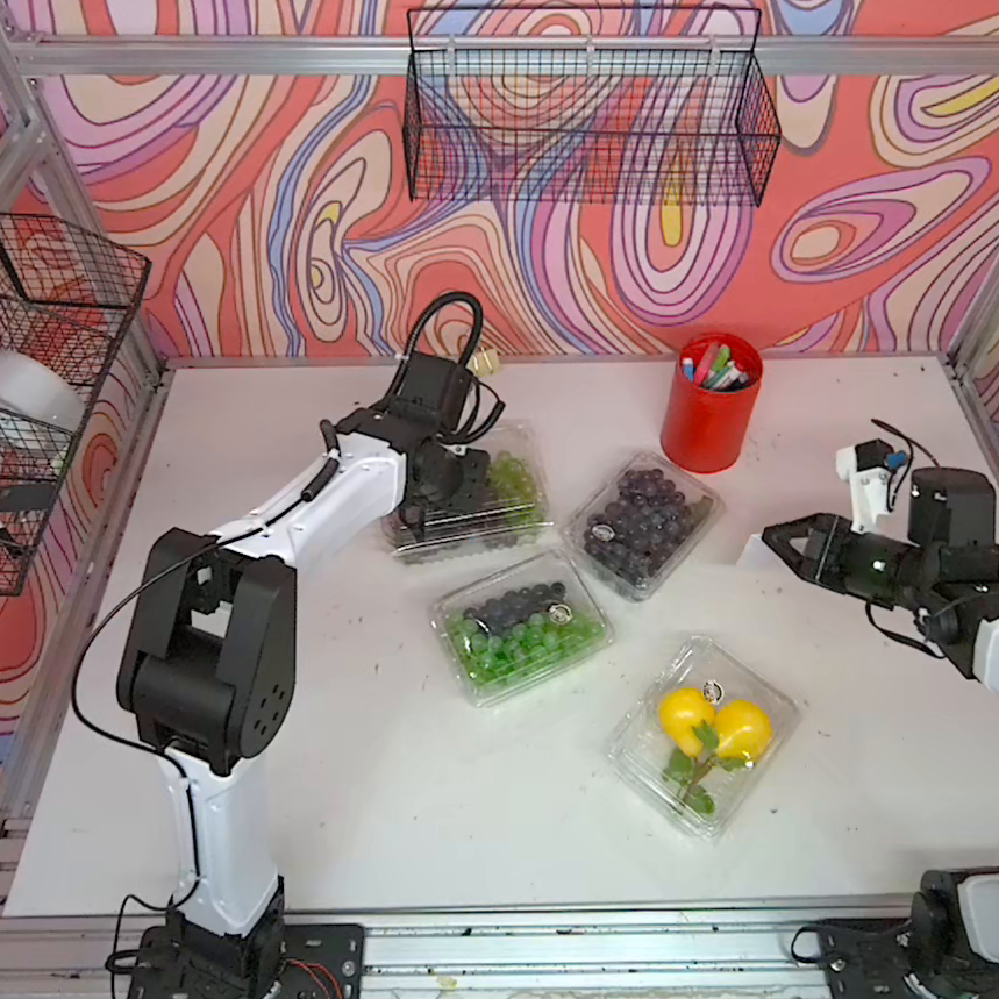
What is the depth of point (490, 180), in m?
1.06
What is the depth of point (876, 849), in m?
0.83
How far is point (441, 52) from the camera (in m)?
0.89
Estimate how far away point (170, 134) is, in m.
0.99
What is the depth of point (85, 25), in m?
0.90
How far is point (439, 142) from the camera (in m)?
1.02
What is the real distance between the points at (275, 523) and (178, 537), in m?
0.06
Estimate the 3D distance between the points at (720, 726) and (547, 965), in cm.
26.9
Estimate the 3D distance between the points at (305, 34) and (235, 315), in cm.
42.7
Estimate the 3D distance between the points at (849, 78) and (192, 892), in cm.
100.4
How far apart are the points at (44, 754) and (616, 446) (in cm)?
73.9
